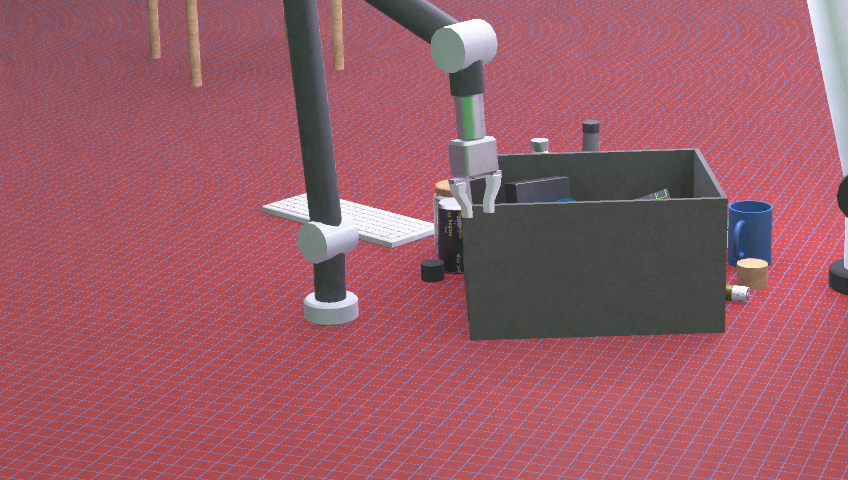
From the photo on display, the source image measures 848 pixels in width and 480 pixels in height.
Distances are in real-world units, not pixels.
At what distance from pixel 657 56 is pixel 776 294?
1866 millimetres

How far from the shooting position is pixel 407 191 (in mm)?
3795

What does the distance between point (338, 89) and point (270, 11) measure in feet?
3.543

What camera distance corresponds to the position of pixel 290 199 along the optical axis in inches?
145.79

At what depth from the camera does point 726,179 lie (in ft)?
12.515

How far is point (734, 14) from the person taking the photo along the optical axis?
5.434m

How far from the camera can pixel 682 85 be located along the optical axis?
181.44 inches

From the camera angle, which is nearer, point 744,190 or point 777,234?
point 777,234

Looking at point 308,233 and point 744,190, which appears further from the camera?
point 744,190

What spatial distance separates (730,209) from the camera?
3275mm

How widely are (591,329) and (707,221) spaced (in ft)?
0.814

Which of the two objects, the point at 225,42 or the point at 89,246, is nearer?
the point at 89,246

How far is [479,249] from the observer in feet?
9.645

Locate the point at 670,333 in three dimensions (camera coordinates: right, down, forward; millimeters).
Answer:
(387, 147, 2986)

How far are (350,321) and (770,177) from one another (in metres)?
1.134

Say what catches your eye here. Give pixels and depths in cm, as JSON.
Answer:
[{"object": "keyboard", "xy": [365, 218], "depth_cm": 356.8}, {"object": "cap", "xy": [432, 270], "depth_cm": 325.1}]

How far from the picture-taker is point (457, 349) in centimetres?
294.9

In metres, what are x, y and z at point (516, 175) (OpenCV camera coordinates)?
(0.156, -0.109, 3.208)
